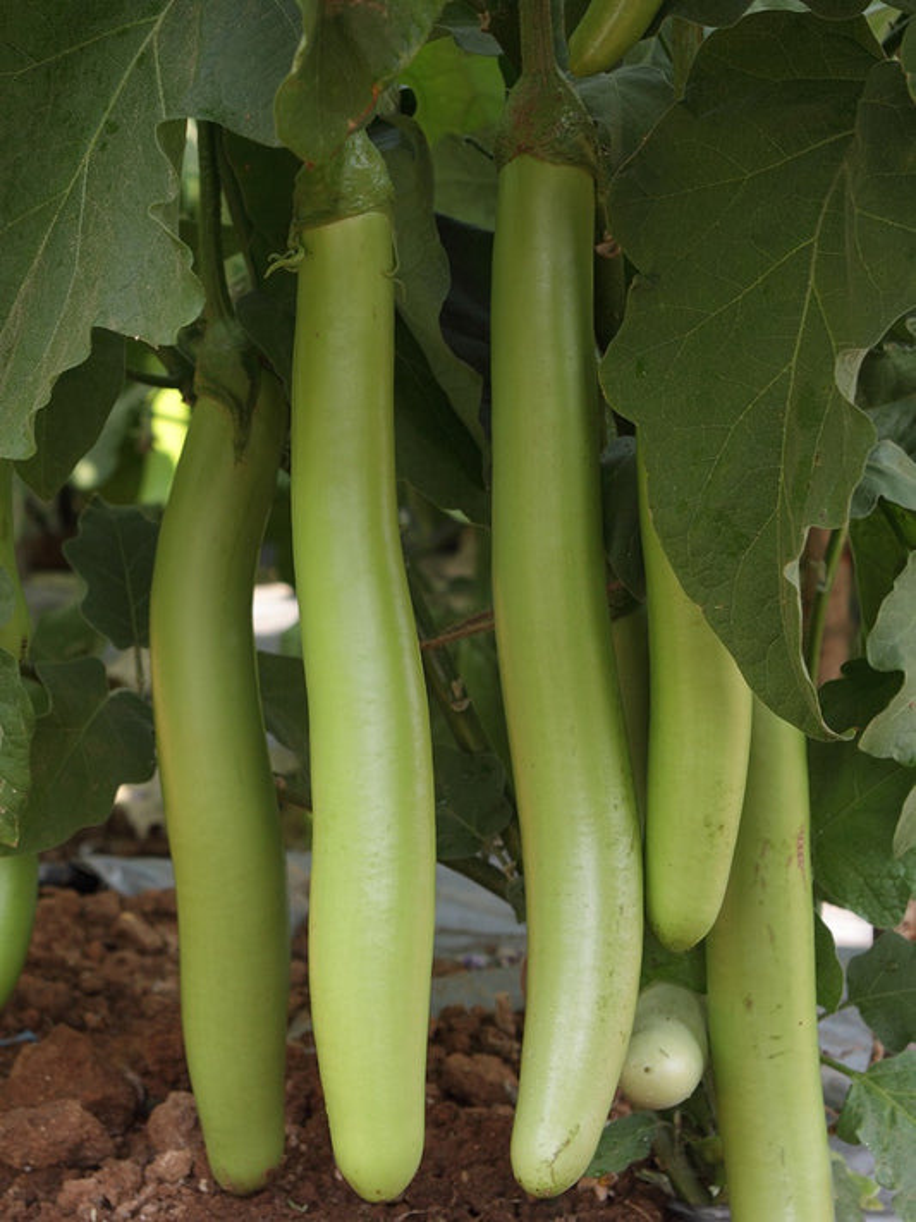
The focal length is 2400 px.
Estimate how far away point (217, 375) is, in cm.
87.4
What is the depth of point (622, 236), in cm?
80.9
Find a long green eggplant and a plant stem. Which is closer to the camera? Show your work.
Long green eggplant: pixel (360, 702), depth ≈ 77.0 cm
Plant stem: pixel (463, 726), depth ≈ 103.7 cm
Comparison: 77.0 < 103.7
Answer: long green eggplant
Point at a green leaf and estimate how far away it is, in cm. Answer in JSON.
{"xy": [427, 274], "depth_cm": 86.8}
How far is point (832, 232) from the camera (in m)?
0.801
